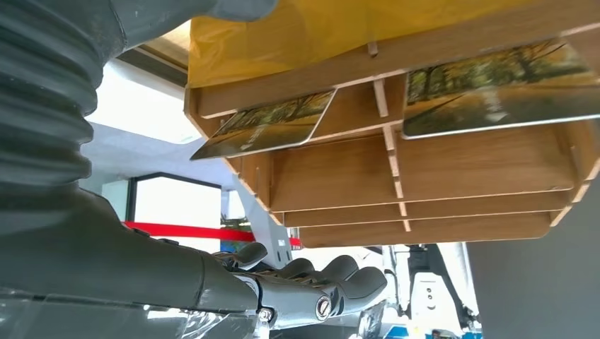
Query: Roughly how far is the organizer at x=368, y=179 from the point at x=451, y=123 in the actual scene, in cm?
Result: About 12.7 centimeters.
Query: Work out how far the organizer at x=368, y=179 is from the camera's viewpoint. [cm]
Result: About 22.7 centimeters.
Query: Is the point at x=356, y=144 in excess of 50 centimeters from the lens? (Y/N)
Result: N.
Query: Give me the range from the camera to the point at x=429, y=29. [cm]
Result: About 13.4 centimeters.
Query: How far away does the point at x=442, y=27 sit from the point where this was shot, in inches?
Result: About 5.2 inches.
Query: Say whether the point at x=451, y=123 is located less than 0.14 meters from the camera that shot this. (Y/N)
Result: Y.
